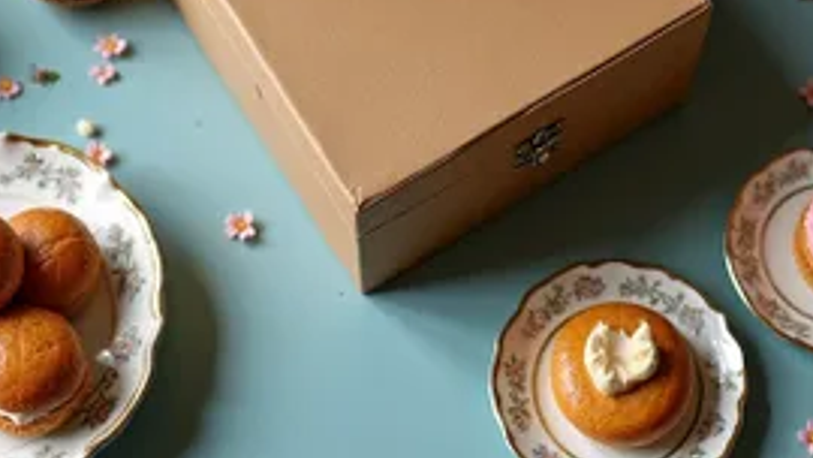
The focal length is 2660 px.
Query: Estimate the distance from the camera to the white saucer at (591, 456).
(1) 8.7 ft
(2) 4.9 ft
Result: 2
